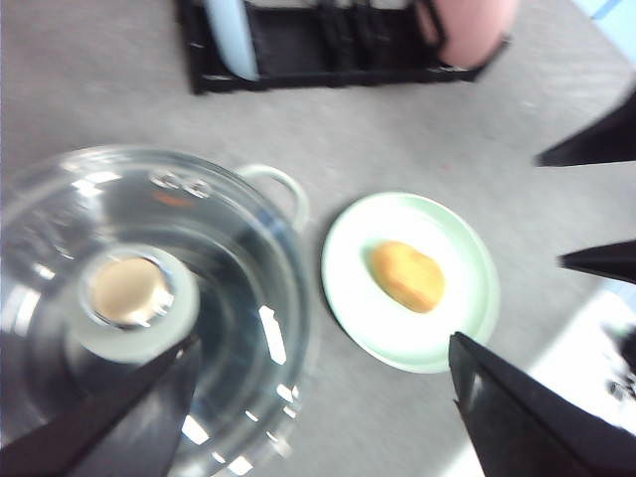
Prompt: Work out how much farther the spot at (x=616, y=290) lies from the camera than the spot at (x=294, y=249) does.
Response: approx. 10.0in

Prompt: I'd like the distance from the camera to the spot at (x=232, y=369).
Response: approx. 15.5in

Prompt: What distance is the spot at (x=61, y=380) from the camera at?
Response: approx. 14.0in

Prompt: How far is the spot at (x=232, y=369) away from the spot at (x=61, y=380)?
Response: approx. 5.2in

Prompt: which of the spot at (x=70, y=324) and the spot at (x=407, y=268) does the camera see from farther away
Response: the spot at (x=407, y=268)

Prompt: If you measured straight from the spot at (x=616, y=290) to the spot at (x=294, y=249) with a ruler, what would you get?
Response: approx. 19.0in

